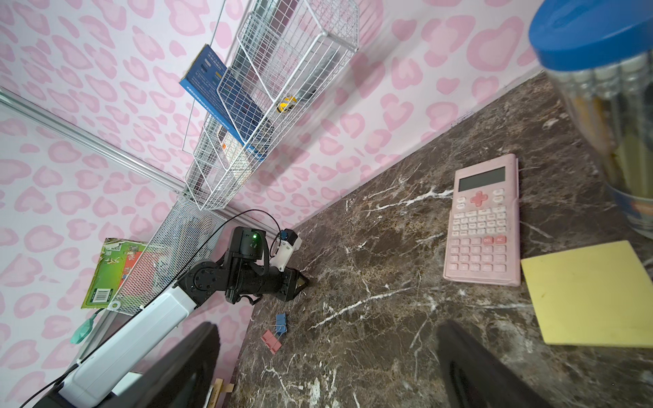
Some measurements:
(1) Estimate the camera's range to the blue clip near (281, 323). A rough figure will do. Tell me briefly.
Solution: The depth of the blue clip near (281, 323) is 24 inches.
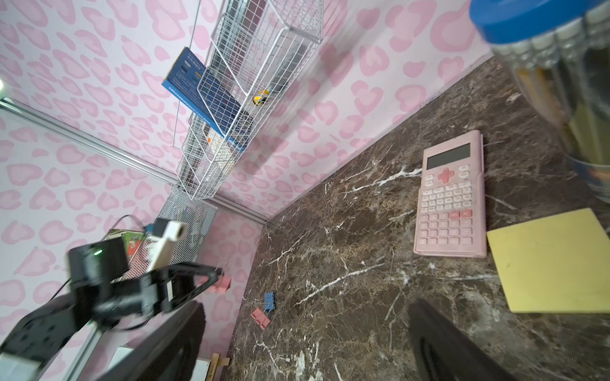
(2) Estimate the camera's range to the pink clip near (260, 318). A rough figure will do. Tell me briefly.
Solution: The depth of the pink clip near (260, 318) is 23 inches.
